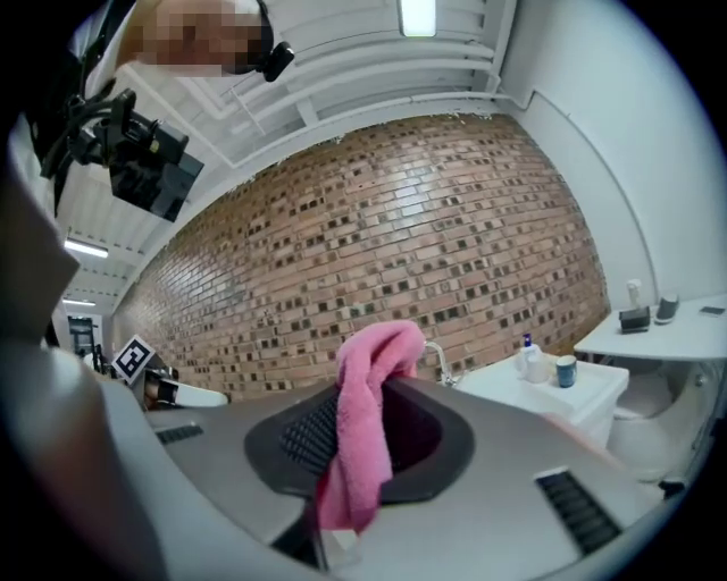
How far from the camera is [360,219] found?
34.12 inches

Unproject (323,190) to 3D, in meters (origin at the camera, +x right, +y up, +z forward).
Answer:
(-0.238, 0.592, 0.940)

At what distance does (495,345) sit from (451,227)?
2.023 ft

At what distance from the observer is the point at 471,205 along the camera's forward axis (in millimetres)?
772

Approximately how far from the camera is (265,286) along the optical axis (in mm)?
916

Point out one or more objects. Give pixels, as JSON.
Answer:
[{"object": "pink cloth", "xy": [360, 443]}]

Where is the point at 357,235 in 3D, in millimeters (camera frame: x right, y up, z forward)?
(-27, 269, 857)

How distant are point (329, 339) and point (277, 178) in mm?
1151

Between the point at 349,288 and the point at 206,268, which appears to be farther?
the point at 206,268

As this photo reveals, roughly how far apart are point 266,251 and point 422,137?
1.249m

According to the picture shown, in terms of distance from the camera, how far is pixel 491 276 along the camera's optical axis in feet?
2.341

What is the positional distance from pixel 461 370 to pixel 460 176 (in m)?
1.040

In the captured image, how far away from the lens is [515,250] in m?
0.703

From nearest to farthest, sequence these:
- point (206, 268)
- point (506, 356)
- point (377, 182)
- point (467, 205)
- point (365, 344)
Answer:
point (365, 344) → point (506, 356) → point (467, 205) → point (377, 182) → point (206, 268)

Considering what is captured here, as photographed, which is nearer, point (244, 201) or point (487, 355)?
point (487, 355)

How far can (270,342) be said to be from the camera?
2.837 feet

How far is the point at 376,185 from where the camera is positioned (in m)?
0.883

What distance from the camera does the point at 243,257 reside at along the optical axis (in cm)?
98.0
